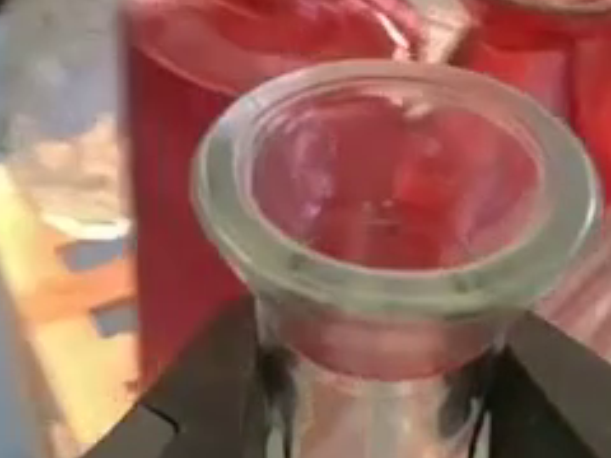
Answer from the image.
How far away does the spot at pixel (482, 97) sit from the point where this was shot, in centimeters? 9.8 cm.
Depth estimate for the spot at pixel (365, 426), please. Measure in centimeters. 9.2 cm.
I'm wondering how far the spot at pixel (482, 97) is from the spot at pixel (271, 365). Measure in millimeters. 39 mm.
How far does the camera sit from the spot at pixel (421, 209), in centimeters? 10.4 cm.
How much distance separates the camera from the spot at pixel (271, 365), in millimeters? 93 mm.
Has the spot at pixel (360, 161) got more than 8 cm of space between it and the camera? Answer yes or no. Yes.
